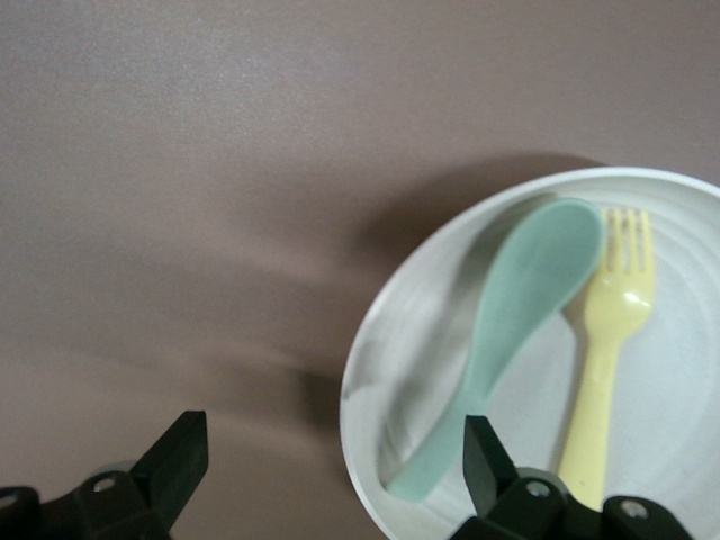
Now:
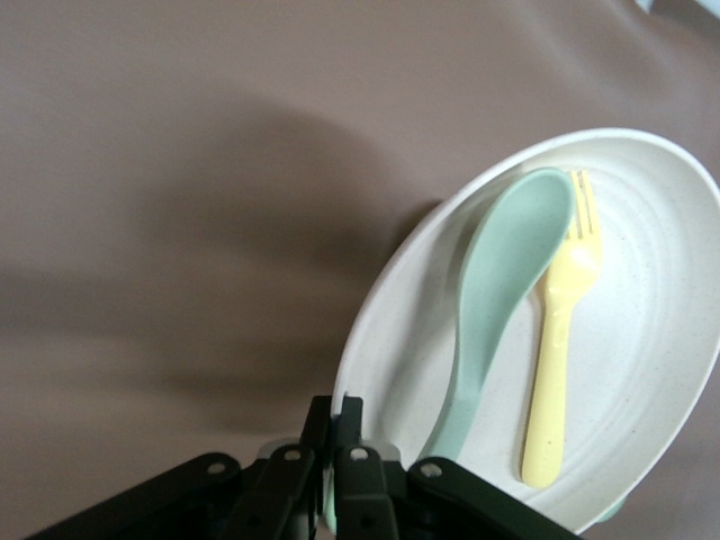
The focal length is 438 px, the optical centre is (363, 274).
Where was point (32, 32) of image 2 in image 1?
out of view
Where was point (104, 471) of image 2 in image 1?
out of view
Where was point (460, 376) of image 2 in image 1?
moved
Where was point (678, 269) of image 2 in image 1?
out of view
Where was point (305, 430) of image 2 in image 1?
on the gripper
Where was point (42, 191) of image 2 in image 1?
out of view
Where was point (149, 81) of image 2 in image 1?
out of view
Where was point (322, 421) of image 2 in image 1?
on the gripper
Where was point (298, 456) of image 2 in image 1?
on the gripper
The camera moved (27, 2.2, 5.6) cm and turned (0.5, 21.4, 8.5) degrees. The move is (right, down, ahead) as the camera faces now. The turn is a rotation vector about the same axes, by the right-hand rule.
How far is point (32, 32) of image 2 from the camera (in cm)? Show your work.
Same point in image 1: out of view, so can't triangulate
Estimated depth ≈ 19.0 cm
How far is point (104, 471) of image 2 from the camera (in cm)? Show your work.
Same point in image 1: out of view, so can't triangulate
Estimated depth ≈ 24.4 cm
